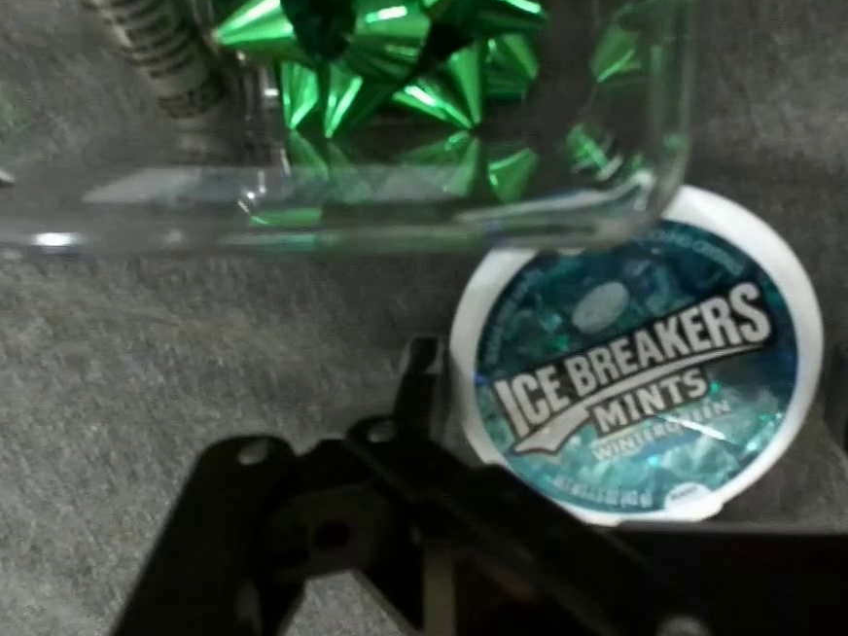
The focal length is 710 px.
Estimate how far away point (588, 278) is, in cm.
14.7
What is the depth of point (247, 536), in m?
0.090
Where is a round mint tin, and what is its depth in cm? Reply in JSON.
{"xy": [636, 347], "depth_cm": 15.0}
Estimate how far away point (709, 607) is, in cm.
7.5
